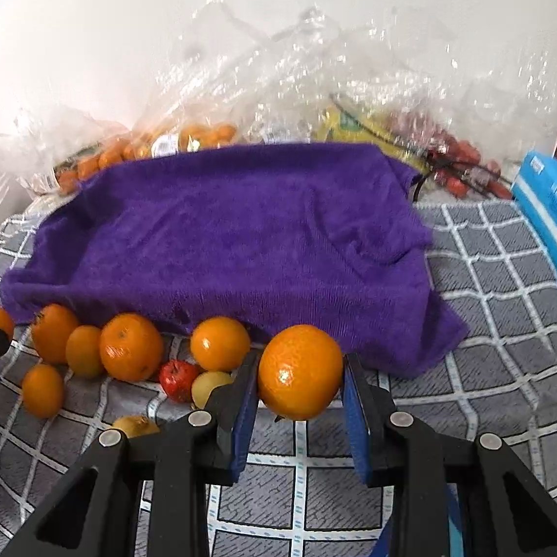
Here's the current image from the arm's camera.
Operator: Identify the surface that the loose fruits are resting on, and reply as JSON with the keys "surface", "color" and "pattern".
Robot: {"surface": "cloth", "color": "grey", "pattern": "white checked lines"}
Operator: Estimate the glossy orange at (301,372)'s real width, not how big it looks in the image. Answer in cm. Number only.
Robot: 3.1
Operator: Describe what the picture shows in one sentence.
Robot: A black two-fingered gripper holds a round orange fruit above a checked cloth, with more small fruits to the left, a purple towel behind, and clear plastic bags of produce at the back.
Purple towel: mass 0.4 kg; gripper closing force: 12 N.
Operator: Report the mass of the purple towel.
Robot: 0.4 kg
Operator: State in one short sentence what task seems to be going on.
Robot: A gripper is picking up or moving a piece of round orange fruit.
